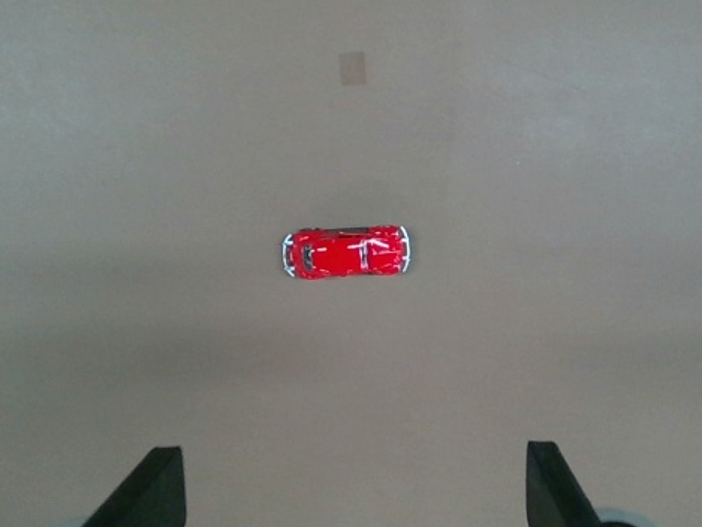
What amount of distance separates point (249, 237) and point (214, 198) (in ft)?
0.157

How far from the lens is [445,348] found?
1.877ft

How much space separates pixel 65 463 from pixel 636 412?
57.6 cm

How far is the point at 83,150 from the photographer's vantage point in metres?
0.544

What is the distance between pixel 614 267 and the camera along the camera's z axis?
55.4 cm

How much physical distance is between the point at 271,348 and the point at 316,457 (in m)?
0.122

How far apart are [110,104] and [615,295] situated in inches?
20.22

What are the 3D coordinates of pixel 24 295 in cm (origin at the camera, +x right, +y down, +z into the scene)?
(-30.6, 3.0, 57.0)

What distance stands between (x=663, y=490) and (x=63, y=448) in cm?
61.3

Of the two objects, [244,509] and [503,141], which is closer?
[503,141]

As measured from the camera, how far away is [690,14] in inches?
20.06

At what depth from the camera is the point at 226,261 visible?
561mm

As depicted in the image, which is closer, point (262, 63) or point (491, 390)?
point (262, 63)

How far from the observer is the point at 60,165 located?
0.547 metres

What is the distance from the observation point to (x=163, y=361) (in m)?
0.579

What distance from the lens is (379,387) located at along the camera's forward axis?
1.906 feet

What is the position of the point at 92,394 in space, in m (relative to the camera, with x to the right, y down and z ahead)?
(-0.250, 0.126, 0.587)

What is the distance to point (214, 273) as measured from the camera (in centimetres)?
56.3

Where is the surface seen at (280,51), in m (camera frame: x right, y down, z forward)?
(-0.064, -0.193, 0.524)

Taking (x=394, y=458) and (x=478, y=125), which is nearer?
(x=478, y=125)

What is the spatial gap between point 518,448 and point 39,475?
477 mm
